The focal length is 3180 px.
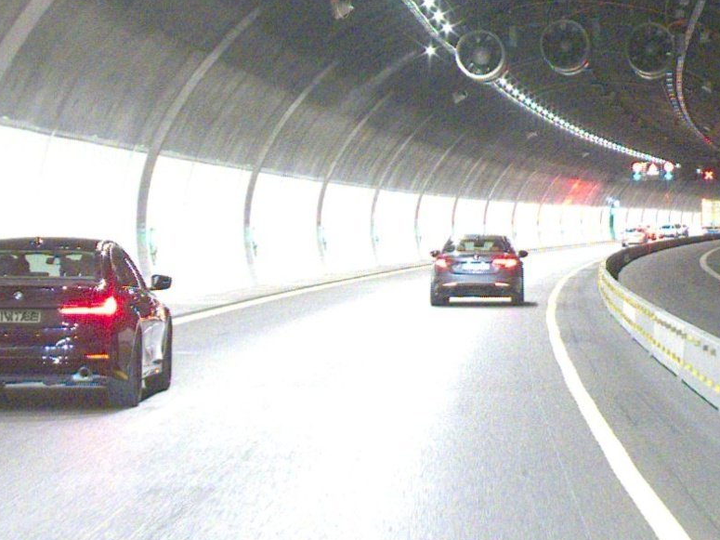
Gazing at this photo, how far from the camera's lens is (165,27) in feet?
174

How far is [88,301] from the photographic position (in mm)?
25732

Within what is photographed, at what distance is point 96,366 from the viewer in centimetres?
2531

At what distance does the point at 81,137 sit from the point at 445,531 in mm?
35346

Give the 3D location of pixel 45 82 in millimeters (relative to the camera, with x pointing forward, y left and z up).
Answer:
(45687, 4507, 2666)

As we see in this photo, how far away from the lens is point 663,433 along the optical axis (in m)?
24.0

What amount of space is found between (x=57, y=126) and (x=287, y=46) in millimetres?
21204

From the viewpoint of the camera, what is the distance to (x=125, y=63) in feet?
169

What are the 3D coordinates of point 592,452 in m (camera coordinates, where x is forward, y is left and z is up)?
(21.76, -1.59, -1.24)

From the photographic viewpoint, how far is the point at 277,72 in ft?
232

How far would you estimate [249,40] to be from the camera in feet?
207

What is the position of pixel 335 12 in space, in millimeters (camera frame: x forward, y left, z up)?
(70582, 536, 5662)

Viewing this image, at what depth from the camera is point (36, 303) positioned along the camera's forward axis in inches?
1012

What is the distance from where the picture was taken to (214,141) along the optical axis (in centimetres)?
6821
